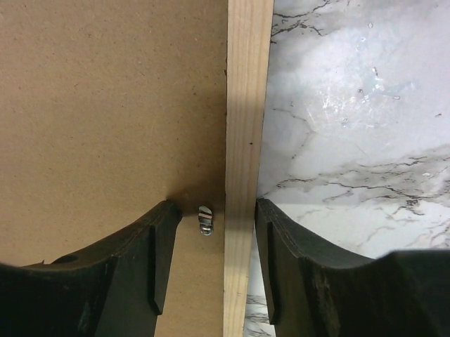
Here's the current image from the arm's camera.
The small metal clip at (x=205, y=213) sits 0.010 m from the gripper's fingertips.
